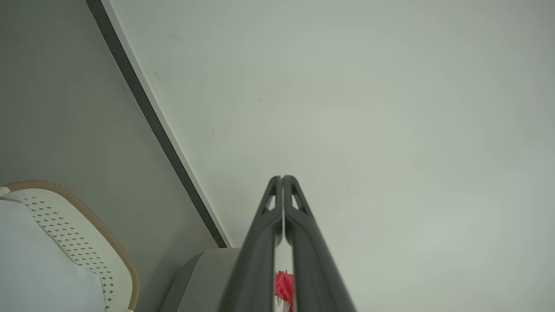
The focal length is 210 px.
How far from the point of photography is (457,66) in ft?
1.774

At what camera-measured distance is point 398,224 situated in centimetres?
86.0

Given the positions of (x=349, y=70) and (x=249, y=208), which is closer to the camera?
(x=349, y=70)

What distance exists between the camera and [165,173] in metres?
0.739

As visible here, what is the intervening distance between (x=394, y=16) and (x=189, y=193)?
866 millimetres

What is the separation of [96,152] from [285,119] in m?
0.506

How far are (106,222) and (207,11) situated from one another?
58.1 cm

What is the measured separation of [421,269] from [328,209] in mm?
616

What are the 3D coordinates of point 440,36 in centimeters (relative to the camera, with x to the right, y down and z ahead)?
(40.6, -32.5, 50.9)

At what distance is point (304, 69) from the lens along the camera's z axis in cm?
57.2

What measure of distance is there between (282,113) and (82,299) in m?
0.620

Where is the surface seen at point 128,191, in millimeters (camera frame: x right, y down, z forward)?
(-420, 73, 584)

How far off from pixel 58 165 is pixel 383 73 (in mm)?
799

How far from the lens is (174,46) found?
0.561 metres

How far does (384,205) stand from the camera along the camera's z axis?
2.663ft

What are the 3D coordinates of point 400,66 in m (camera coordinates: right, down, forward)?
(0.326, -0.266, 0.553)

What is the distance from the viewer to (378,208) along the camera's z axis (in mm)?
821

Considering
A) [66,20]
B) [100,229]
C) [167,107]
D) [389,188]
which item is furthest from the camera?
[389,188]

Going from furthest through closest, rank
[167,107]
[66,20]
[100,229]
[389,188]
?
1. [389,188]
2. [167,107]
3. [66,20]
4. [100,229]

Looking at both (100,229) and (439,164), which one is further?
(439,164)

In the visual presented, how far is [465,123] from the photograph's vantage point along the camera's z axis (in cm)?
62.1

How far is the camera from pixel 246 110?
0.645 m
